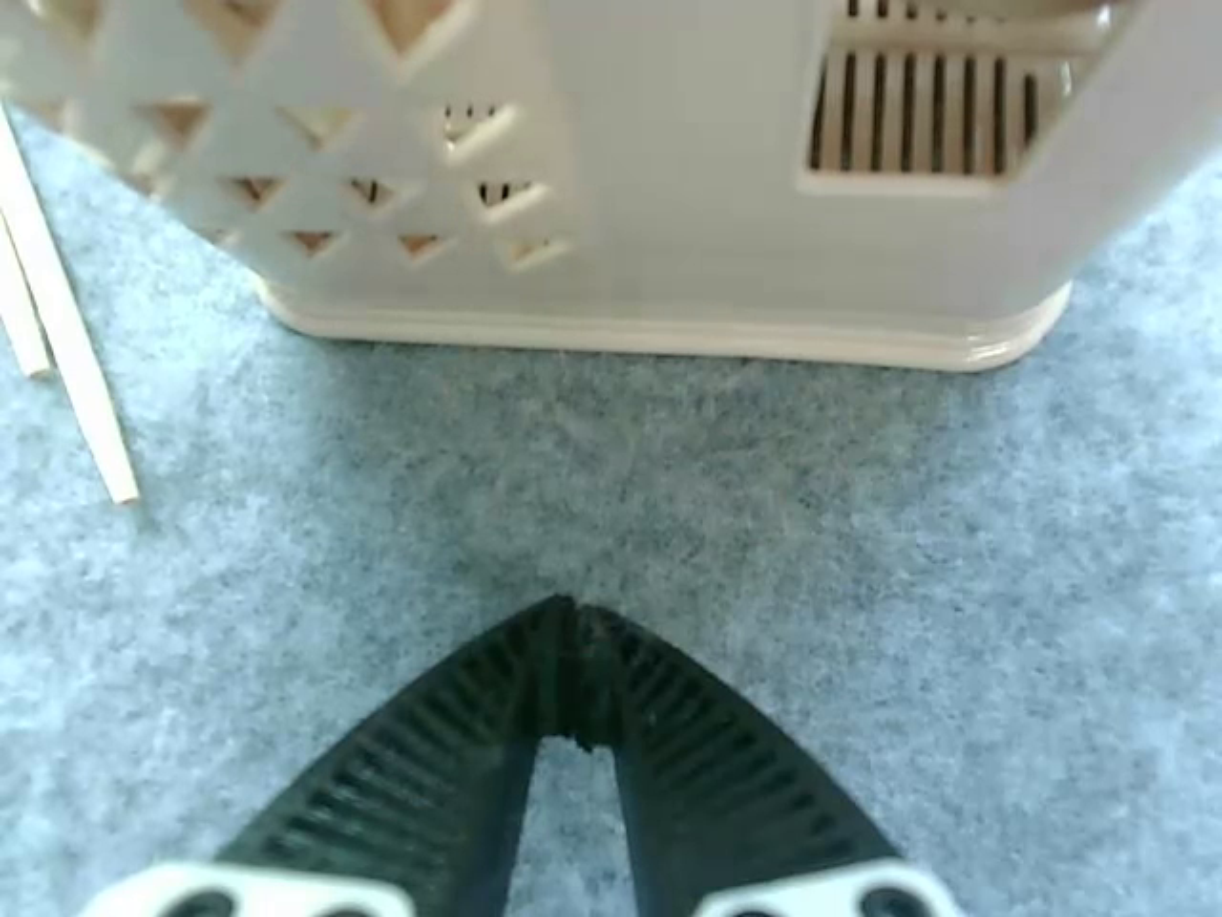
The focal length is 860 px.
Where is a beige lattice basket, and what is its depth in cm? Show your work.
Position in the image: (669, 213)
Opposite edges: (126, 185), (1175, 185)
Span in pixels = 1175 - 126 = 1049 px
Physical span ≈ 12.4 cm
Depth = focal length × physical span / span in pixels = 860 × 12.4 / 1049 = 10.2 cm
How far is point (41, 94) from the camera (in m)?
0.091
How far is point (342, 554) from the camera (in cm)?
14.9
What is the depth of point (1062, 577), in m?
0.138
